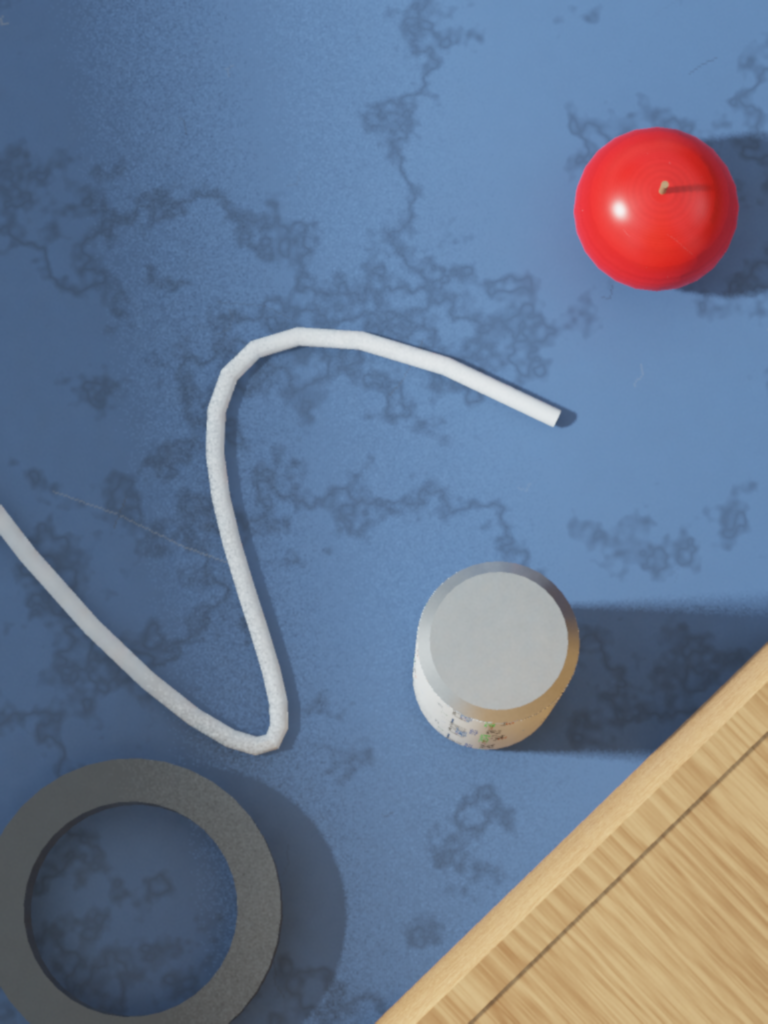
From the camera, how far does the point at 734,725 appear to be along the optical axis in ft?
2.064

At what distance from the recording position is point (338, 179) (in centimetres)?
120.9

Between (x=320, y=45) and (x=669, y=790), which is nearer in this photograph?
(x=669, y=790)

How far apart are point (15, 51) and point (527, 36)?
7.59 inches

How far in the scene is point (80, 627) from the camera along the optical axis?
46.48 inches

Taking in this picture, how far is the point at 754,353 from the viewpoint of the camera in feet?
3.935

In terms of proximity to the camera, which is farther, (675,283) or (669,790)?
(675,283)

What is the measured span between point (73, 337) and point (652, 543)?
0.747ft

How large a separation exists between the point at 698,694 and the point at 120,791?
0.214m

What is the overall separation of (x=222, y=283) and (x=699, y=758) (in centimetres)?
60.2

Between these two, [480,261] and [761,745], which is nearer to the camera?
[761,745]

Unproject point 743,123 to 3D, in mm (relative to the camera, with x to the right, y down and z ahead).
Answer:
(135, -146, 1212)

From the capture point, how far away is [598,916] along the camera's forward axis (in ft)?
2.049

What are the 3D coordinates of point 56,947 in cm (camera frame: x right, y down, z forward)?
(-11.8, 15.7, 116.8)

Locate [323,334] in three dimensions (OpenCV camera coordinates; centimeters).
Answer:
(-2.2, -6.6, 119.3)

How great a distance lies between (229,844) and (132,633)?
0.090 metres

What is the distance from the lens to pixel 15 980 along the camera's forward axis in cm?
114.3

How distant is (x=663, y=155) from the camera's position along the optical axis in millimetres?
1156

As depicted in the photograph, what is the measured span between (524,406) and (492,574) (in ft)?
0.494

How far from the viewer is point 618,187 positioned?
45.48 inches

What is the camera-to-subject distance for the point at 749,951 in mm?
624
